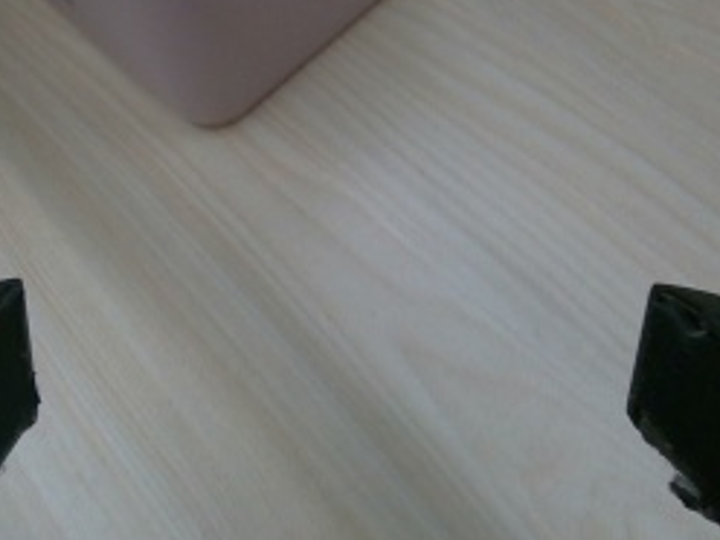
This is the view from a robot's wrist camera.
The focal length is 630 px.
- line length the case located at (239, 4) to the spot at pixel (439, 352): 14.5cm.
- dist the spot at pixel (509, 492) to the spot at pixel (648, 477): 4.5cm.
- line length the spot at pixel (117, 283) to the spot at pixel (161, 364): 3.9cm.
